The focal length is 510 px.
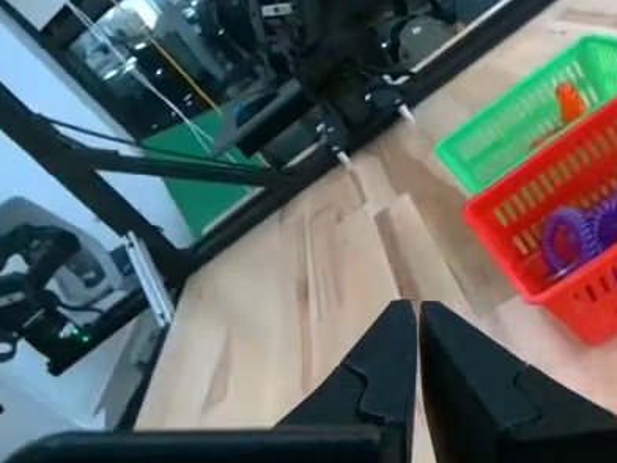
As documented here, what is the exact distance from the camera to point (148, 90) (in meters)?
3.257

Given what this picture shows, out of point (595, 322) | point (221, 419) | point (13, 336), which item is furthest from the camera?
point (13, 336)

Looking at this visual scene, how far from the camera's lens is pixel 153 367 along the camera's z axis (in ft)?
2.064

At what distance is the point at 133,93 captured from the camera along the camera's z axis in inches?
127.99

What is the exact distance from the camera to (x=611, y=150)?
29.6 cm

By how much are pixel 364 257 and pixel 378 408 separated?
42.3cm

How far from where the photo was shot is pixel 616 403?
0.711 feet

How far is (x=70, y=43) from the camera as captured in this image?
3.121 metres

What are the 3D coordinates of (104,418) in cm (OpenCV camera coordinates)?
(-91.8, 85.2, 245.4)

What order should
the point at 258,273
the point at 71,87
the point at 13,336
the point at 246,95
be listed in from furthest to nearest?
the point at 71,87, the point at 246,95, the point at 13,336, the point at 258,273

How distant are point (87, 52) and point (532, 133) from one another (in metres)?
3.256

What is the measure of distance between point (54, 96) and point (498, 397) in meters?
3.141

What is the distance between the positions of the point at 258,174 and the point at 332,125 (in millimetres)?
133

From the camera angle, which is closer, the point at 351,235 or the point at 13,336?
the point at 351,235

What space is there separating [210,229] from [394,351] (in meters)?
0.813

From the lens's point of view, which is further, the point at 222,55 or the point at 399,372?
the point at 222,55

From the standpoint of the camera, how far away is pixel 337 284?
479 millimetres

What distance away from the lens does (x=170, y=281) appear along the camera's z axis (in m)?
0.806

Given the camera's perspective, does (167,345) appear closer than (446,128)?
No

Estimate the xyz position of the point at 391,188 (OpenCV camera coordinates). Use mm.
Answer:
(92, -47, 556)

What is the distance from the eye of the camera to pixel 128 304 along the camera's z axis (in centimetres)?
85.1

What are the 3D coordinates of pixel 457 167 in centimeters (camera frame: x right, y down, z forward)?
(11.5, -4.9, 38.2)

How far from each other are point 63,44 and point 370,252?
3195 mm
